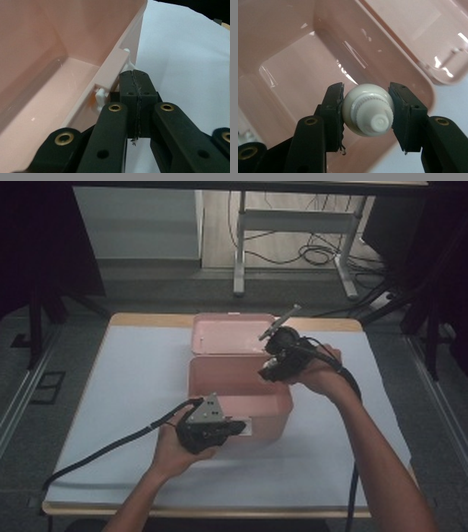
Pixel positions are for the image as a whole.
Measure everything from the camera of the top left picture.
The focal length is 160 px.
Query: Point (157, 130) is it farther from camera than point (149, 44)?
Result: No
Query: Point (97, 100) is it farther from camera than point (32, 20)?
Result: No
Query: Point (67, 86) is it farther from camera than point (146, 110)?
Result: Yes
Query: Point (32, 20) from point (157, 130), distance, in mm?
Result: 225 mm
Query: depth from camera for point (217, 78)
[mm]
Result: 254 mm
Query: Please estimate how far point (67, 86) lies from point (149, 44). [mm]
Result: 176 mm
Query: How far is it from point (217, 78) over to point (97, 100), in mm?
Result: 253 mm
